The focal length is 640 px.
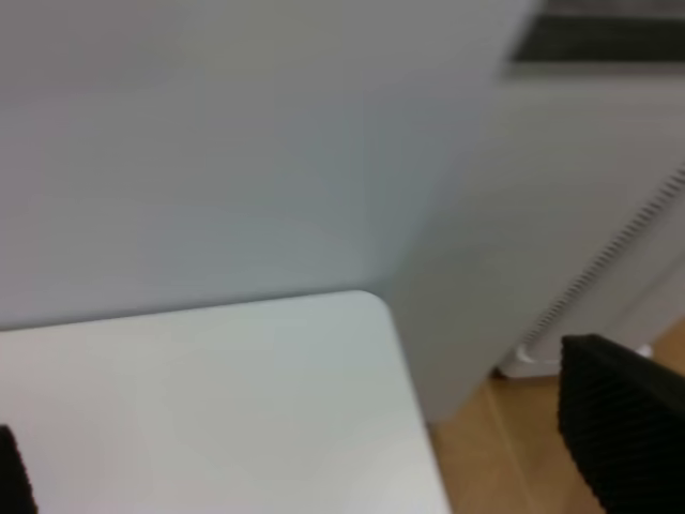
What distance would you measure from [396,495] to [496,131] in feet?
0.953

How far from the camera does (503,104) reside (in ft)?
1.445

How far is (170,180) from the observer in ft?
1.369

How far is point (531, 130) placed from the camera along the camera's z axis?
1.559ft

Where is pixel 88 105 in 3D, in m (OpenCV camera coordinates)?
(-0.136, -0.084, 0.351)

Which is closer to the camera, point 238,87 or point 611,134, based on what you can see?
point 238,87

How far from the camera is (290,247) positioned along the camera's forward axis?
1.718 feet

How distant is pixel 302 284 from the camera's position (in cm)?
58.1

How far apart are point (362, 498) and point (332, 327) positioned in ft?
0.507

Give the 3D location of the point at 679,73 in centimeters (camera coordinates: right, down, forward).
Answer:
(24.1, -13.4, 46.4)

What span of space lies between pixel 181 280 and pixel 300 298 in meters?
0.127

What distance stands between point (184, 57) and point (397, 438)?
0.351 metres

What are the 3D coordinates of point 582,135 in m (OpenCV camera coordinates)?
(0.186, -0.096, 0.499)

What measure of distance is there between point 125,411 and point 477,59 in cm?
37.2

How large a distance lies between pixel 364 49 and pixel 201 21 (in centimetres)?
9.2

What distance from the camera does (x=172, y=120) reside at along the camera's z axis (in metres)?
0.375

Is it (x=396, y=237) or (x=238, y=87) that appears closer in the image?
(x=238, y=87)

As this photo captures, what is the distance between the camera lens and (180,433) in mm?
514

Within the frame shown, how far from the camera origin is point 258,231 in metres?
0.491

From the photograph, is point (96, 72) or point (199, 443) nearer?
point (96, 72)

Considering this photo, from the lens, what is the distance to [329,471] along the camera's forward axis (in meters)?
0.515
